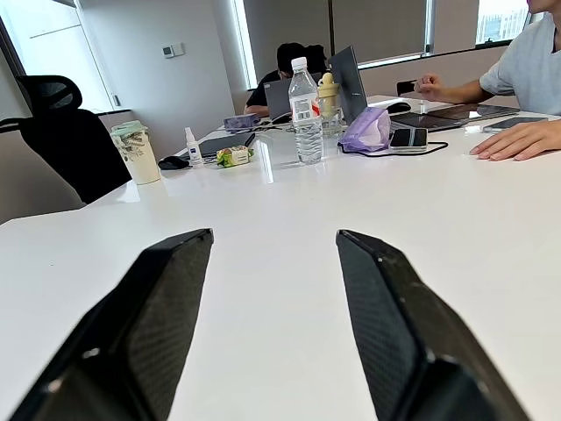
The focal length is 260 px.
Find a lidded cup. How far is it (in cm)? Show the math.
Pixel: (135, 152)
Opposite edges: (126, 122), (146, 183)
Apparent span = √((146 - 126)² + (183 - 122)²) = 64 px
Physical span ≈ 15.4 cm
Depth = focal length × physical span / apparent span = 260 × 15.4 / 64 = 62.6 cm
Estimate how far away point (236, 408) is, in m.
0.16
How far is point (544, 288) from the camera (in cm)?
20.2
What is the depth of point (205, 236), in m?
0.10
